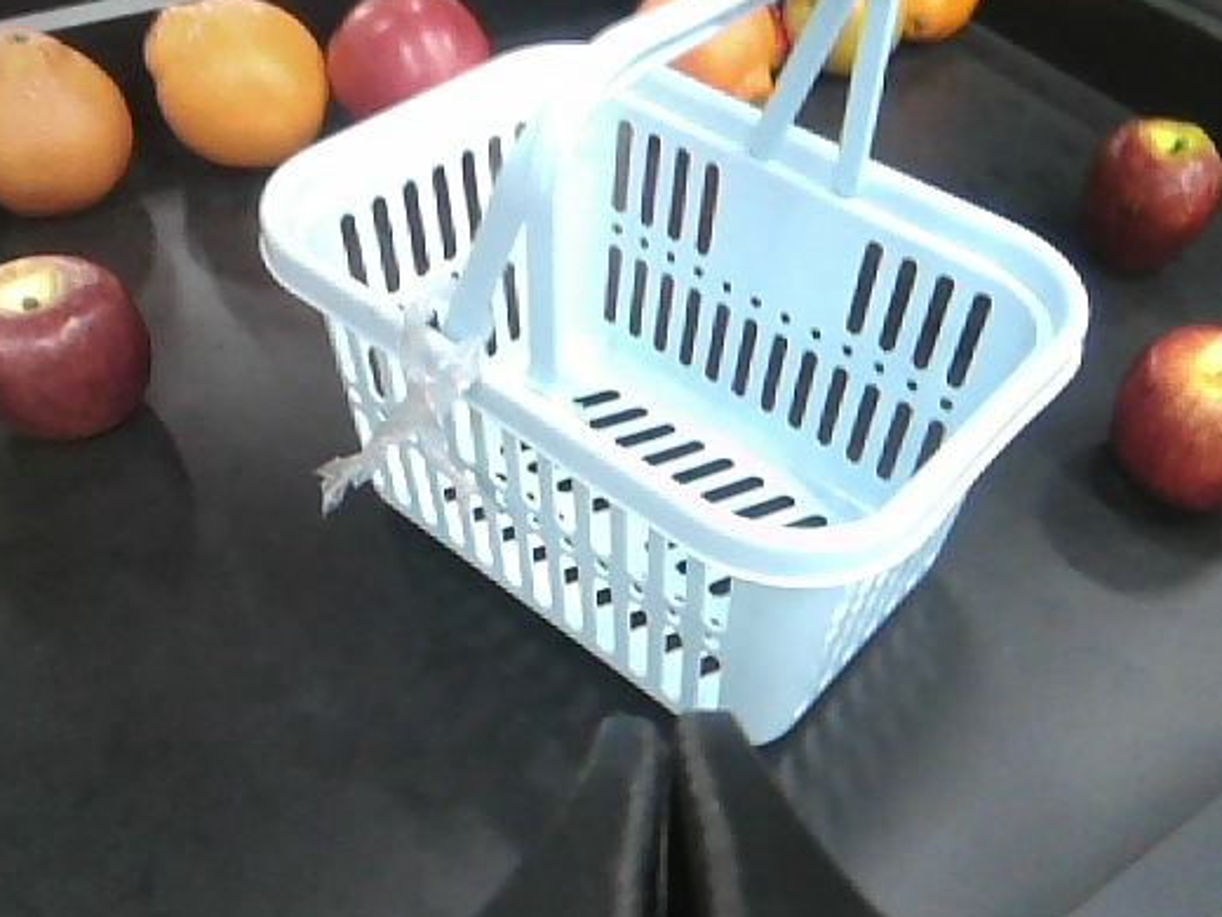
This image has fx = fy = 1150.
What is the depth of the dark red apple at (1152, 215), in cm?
60.9
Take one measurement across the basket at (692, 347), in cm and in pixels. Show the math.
Physical size ~ 24.4 cm
Edge pixels: (417, 522), (939, 191)
Size in the image = sqrt((939 - 417)**2 + (522 - 191)**2) = 618 px
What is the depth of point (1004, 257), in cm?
42.4
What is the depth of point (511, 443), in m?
0.390
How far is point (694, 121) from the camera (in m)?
0.480
